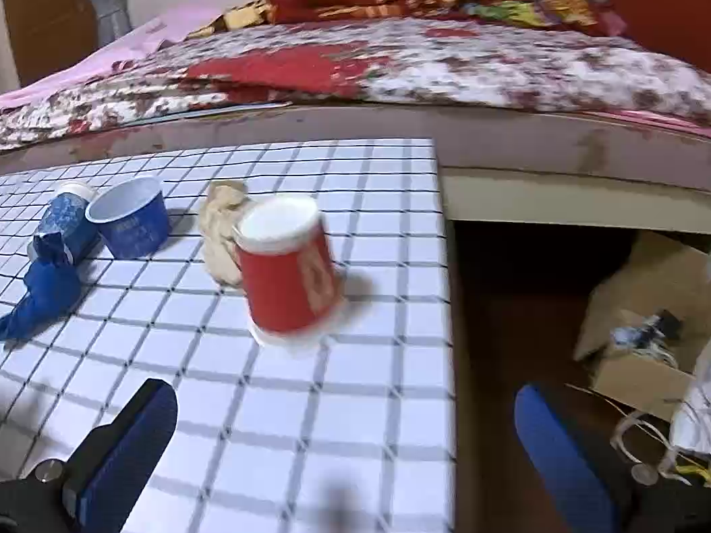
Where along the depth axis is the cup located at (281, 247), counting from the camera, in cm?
22.3 cm.
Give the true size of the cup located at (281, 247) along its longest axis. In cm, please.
8.8 cm.
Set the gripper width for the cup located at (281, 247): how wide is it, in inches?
2.1 in.
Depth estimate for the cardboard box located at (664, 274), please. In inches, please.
27.9 in.
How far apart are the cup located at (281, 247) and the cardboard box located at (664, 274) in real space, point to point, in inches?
34.6 in.
